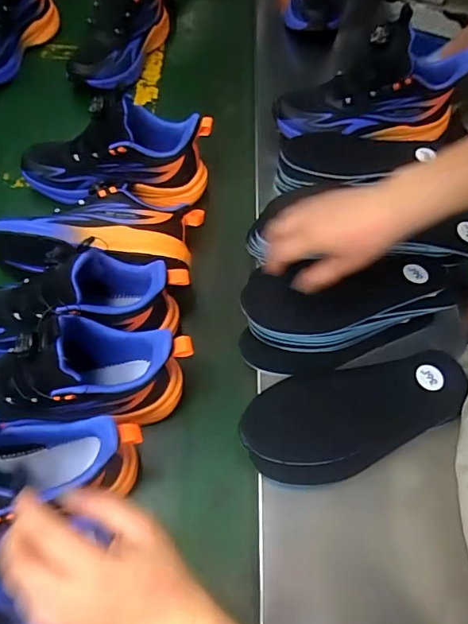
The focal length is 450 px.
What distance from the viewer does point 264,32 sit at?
2.843ft

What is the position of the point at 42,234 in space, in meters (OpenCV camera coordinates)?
(-0.209, -0.083, 0.469)

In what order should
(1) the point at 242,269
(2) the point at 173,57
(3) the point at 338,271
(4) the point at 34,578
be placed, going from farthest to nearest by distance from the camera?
1. (2) the point at 173,57
2. (1) the point at 242,269
3. (3) the point at 338,271
4. (4) the point at 34,578

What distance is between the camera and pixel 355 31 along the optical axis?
1228mm

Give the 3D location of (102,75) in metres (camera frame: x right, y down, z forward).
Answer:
(-0.212, -0.371, 0.702)

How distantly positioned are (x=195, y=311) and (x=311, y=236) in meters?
0.196

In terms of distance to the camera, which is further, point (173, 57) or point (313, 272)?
point (173, 57)

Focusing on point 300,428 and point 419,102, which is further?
point 419,102

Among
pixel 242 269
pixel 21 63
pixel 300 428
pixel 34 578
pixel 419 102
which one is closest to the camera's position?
pixel 34 578

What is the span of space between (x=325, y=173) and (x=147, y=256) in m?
0.258

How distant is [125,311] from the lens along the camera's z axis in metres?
0.443

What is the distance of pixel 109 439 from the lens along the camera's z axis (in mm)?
362

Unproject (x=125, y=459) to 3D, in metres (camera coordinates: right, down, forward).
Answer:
(-0.108, 0.143, 0.426)

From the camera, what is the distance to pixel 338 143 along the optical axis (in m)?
0.635

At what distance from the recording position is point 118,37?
0.717 m

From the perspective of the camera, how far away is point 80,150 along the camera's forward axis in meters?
0.559

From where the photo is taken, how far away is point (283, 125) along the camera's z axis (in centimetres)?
65.2

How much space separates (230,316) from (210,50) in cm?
62.7

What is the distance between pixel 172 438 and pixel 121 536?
213mm

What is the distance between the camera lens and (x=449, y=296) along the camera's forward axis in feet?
1.714

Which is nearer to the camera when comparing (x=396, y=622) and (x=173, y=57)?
(x=396, y=622)

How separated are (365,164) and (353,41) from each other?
2.749ft

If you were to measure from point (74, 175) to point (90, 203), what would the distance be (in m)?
0.079
